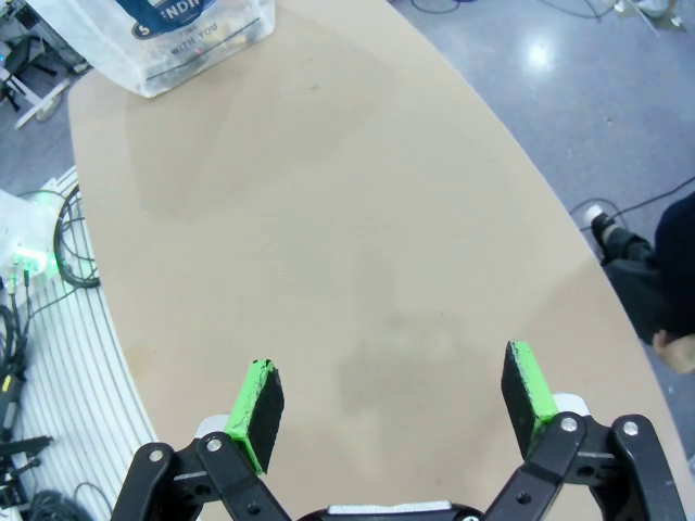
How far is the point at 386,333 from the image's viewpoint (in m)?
0.444

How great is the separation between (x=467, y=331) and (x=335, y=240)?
7.60 inches

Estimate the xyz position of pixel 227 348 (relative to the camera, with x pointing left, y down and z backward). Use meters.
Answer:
(0.150, 0.097, -0.449)

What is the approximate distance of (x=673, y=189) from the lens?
1.307 m

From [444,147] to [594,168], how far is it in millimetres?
1204

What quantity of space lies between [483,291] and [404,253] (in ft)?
0.348

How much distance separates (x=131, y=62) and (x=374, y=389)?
0.574 meters

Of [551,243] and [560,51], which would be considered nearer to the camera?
[551,243]

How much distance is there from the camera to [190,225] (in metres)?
0.499

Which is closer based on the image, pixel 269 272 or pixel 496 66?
pixel 269 272

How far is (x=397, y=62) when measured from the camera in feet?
1.856

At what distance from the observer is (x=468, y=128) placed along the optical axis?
519 millimetres

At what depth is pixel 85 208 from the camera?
51.4cm

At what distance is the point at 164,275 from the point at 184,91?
1.044 feet

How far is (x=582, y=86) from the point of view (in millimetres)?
1469

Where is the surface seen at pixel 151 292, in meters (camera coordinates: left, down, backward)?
(0.267, 0.032, -0.476)

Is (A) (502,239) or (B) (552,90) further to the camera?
(B) (552,90)

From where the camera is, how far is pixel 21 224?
0.542 m

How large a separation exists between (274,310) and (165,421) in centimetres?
19.8

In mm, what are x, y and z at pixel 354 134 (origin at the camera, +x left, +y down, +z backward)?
(-2, -187, -528)

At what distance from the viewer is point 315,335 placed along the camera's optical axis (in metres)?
0.449
